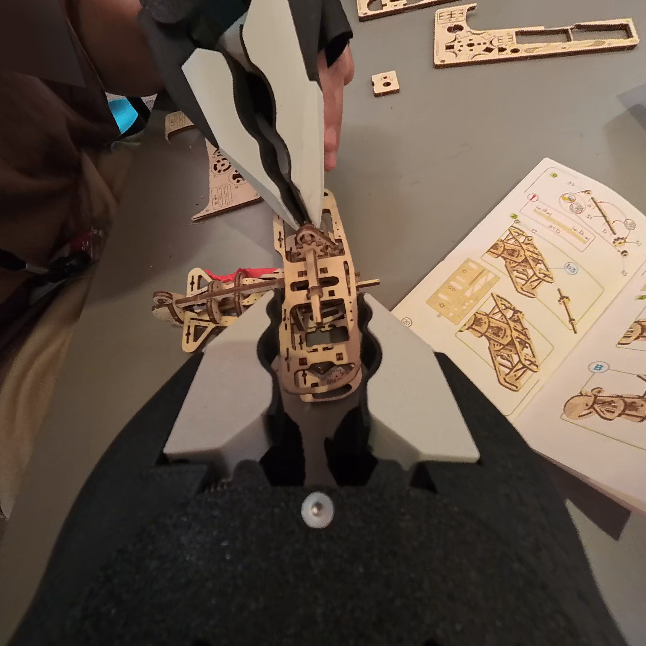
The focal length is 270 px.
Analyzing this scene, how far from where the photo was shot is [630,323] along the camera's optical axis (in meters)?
0.145

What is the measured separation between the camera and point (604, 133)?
20.8 cm

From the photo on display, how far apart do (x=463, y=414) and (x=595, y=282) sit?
0.159 metres

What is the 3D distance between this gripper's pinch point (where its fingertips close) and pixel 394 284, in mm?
65

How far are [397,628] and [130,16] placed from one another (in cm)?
42.1

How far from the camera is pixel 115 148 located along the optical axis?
0.318m

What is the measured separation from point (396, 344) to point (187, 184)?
27.0cm

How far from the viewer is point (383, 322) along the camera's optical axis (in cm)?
10.8

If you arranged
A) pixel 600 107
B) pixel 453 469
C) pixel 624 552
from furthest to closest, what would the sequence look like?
1. pixel 600 107
2. pixel 624 552
3. pixel 453 469

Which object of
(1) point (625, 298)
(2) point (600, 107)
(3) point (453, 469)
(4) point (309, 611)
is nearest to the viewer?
(4) point (309, 611)

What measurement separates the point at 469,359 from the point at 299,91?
0.160 meters

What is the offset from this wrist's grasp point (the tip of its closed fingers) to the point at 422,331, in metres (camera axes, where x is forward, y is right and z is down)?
(0.005, 0.058, 0.020)

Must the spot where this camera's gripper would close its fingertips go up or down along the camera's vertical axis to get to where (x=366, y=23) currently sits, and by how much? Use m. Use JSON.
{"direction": "up", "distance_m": 0.334}

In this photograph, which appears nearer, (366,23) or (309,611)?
(309,611)

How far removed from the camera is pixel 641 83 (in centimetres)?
22.0

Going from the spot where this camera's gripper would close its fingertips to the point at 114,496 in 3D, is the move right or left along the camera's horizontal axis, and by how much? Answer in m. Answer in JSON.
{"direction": "left", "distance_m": 0.042}

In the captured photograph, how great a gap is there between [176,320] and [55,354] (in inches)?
6.11

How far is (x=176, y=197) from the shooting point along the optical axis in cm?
25.9

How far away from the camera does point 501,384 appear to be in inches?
5.80

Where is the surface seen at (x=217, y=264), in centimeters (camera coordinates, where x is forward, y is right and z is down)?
(22.2, -8.6, -4.8)

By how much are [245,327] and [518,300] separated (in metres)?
0.153

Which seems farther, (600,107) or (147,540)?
(600,107)

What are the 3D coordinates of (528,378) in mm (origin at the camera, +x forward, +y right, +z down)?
(149, 113, 31)

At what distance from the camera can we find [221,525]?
47 mm

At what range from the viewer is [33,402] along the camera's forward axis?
0.220 meters

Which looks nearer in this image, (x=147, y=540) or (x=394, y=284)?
(x=147, y=540)

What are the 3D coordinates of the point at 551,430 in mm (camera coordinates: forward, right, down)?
(133, 112, 53)
